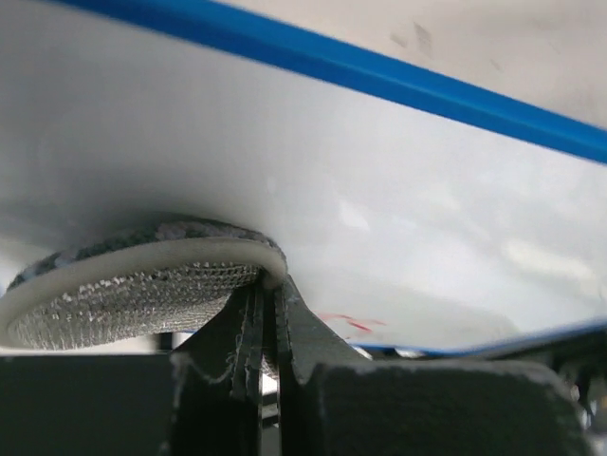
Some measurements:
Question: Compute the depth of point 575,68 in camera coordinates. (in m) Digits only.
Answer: 0.271

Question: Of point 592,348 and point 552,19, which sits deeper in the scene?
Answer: point 592,348

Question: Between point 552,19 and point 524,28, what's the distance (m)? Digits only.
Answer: 0.019

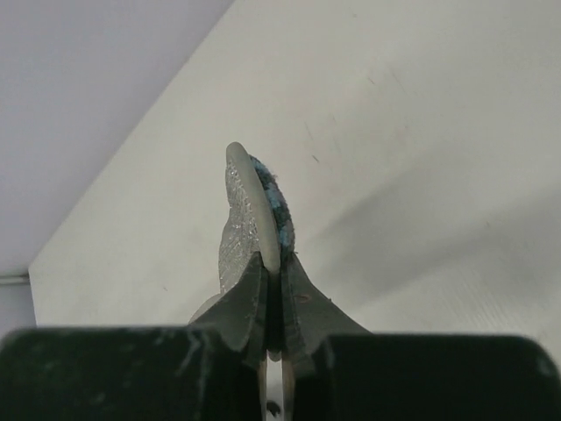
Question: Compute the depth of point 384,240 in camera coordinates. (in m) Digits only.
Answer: 0.376

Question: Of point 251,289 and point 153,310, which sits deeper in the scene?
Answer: point 153,310

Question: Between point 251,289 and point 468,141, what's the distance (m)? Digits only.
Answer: 0.304

